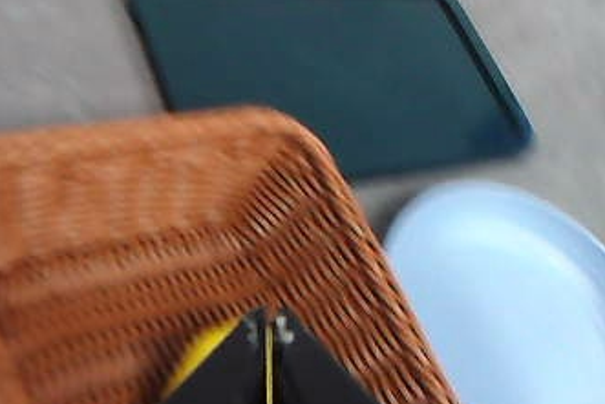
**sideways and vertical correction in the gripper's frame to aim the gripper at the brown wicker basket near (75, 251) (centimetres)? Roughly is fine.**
left: 9 centimetres, then down: 10 centimetres

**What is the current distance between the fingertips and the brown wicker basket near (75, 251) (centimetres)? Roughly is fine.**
26 centimetres

